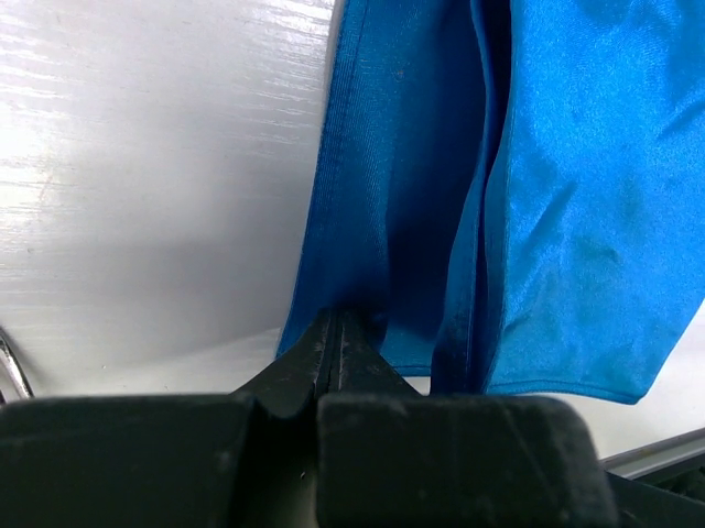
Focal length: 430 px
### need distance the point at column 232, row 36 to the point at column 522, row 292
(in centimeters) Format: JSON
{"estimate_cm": 14.3}

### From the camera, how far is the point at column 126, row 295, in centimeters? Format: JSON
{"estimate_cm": 12.4}

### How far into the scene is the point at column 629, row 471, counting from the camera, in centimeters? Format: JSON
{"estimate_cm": 36.6}

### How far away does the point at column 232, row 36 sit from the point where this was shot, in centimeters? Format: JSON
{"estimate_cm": 10.5}

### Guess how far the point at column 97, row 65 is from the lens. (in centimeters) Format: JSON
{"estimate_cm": 9.7}

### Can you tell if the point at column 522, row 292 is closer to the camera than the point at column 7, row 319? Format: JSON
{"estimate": false}

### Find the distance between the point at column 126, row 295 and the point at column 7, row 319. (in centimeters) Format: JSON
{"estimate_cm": 2.9}

